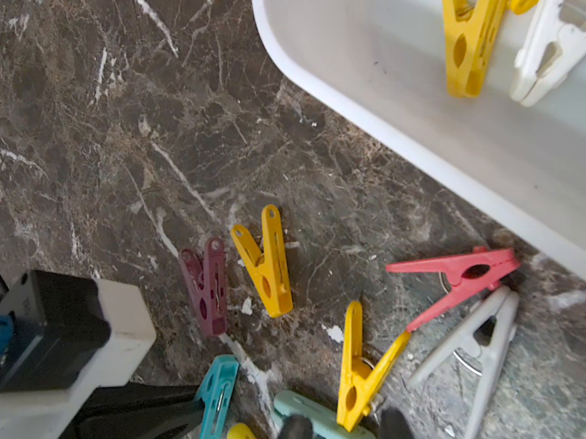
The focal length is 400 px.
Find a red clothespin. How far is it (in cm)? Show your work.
Pixel: (204, 272)
Edge pixels: (203, 259), (224, 333)
Size in the image = √((224 − 203)² + (333 − 259)²) = 77 px
Physical size ≈ 4.5 cm
Distance from the camera = focal length × physical size / size in the image = 400 × 4.5 / 77 = 23.4 cm
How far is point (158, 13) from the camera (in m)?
0.284
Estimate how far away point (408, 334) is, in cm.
18.1
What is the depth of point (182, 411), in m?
0.231
